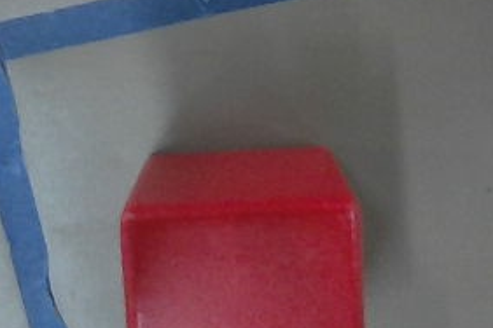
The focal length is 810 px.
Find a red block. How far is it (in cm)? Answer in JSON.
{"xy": [240, 239], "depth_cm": 16.6}
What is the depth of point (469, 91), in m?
0.208
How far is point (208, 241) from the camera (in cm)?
16.6
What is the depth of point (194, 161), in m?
0.204
